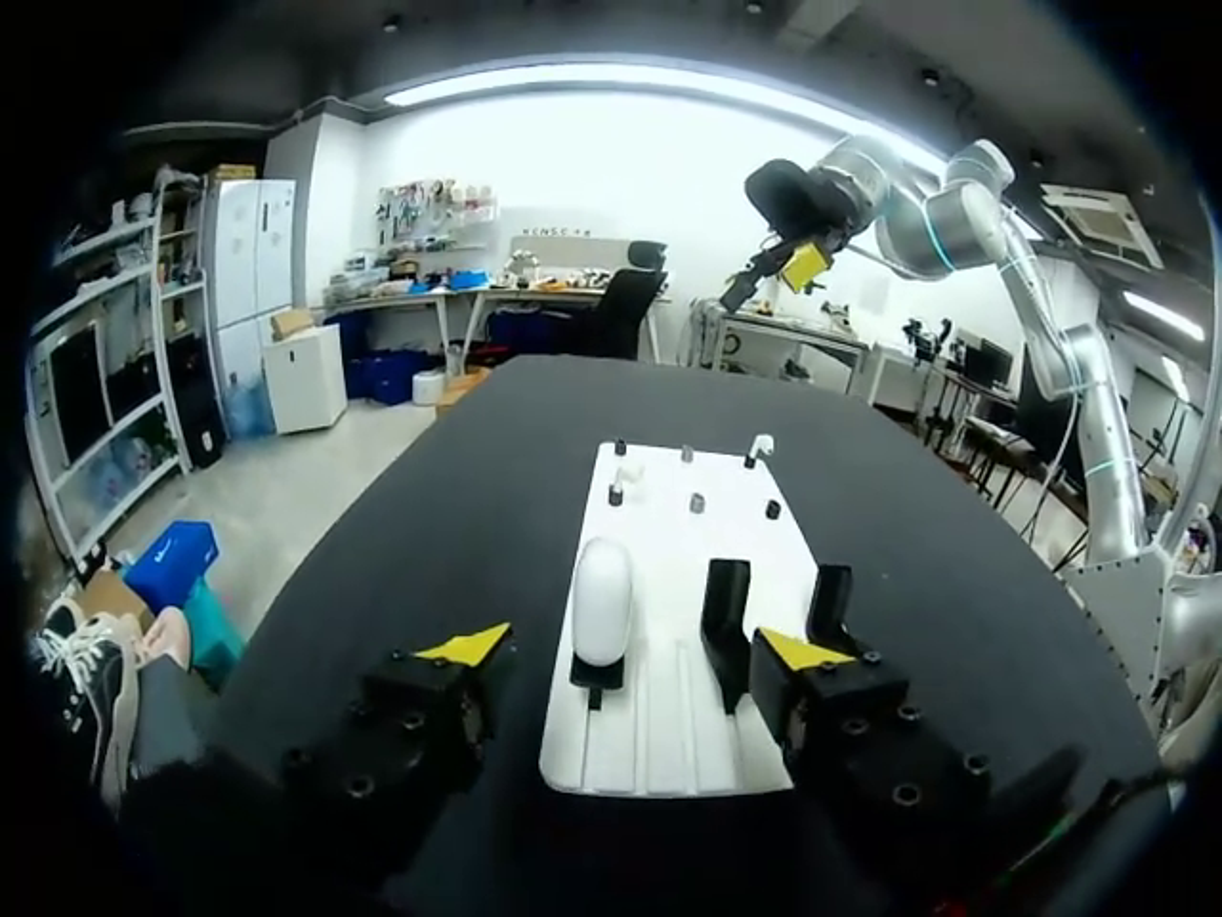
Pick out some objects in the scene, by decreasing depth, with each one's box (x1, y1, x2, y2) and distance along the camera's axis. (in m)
- white oval object: [412, 369, 447, 407]; 2.310 m
- cardboard box: [435, 369, 491, 416]; 2.164 m
- black office chair: [559, 243, 666, 359]; 1.975 m
- black plastic part: [806, 564, 867, 655]; 0.181 m
- black plastic part: [701, 558, 750, 714]; 0.175 m
- white oval object: [573, 539, 632, 667]; 0.154 m
- white plastic board: [540, 443, 817, 799]; 0.146 m
- black plastic part: [569, 655, 624, 711]; 0.144 m

